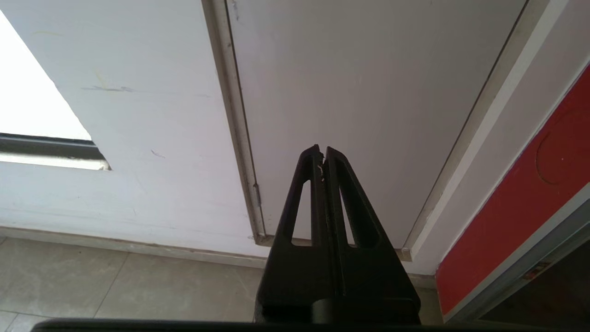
- Camera-to-floor at pixel 92,277 range? Give it in cm. Answer in a sentence.
- I'd say 122.3 cm.
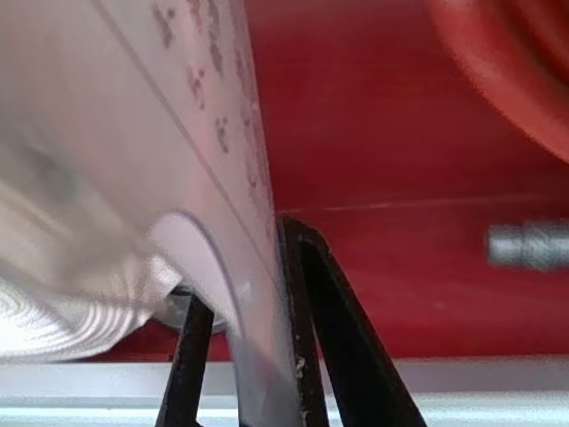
- Camera-to-spot at pixel 563,297 range? Give it in cm. Answer in a sentence.
- I'd say 51.1 cm.
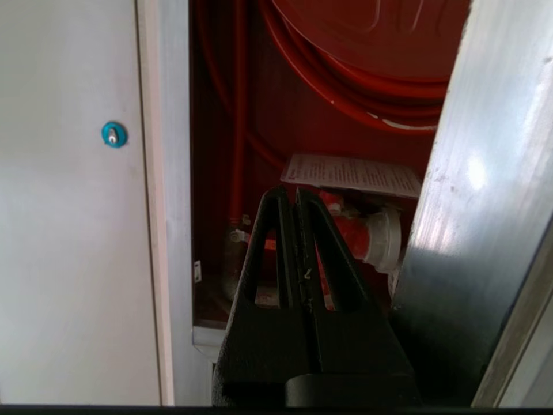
- Camera-to-inspection card at pixel 350,174 range? Give it in cm. Answer in a sentence.
- I'd say 54.0 cm.
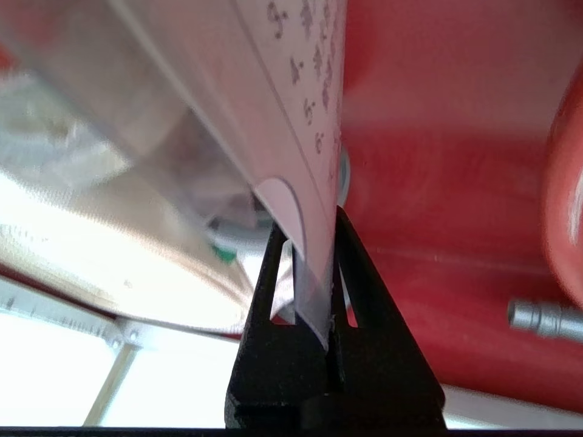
- Camera-to-metal nozzle at pixel 554,318 range? Give it in cm. Answer in a sentence.
- I'd say 37.1 cm.
